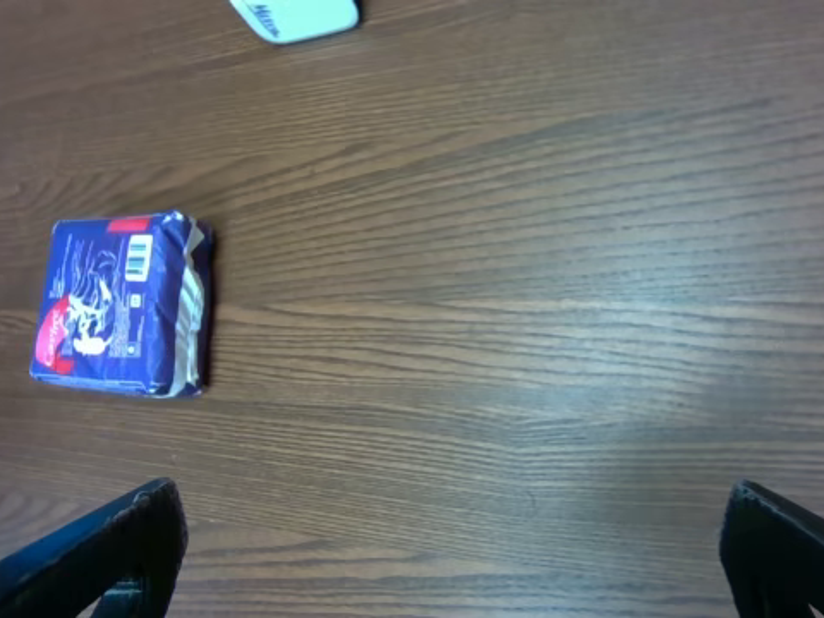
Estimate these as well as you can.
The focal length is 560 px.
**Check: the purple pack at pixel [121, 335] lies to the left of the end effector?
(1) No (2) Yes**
2

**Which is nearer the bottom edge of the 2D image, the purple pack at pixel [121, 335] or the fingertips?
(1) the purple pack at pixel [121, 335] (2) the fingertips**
2

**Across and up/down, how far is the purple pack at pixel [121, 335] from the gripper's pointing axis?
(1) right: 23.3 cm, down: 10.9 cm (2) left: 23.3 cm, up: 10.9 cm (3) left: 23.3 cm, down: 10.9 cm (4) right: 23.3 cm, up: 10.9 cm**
3

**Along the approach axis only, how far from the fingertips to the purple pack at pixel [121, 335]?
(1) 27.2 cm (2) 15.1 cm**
1

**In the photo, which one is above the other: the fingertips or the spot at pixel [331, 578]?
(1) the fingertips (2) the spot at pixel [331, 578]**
1

